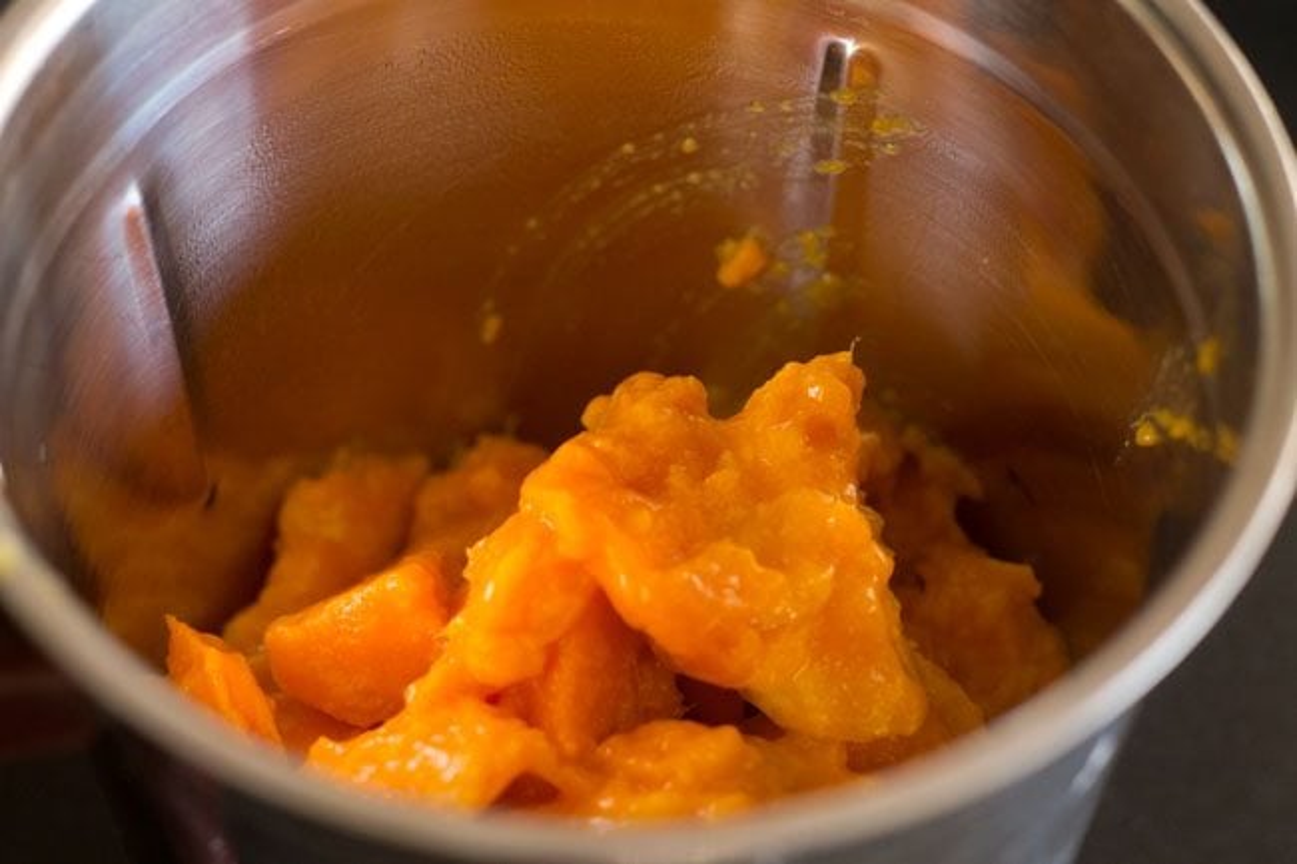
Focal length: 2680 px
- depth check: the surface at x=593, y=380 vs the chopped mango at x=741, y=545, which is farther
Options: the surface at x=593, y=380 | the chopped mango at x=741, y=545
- the surface at x=593, y=380
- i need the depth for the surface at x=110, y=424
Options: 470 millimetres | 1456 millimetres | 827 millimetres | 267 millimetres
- 267 millimetres
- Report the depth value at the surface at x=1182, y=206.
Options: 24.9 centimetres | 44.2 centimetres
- 24.9 centimetres
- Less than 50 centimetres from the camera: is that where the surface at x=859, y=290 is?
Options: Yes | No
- Yes
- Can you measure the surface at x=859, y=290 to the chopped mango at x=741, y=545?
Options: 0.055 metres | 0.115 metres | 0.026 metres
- 0.055 metres
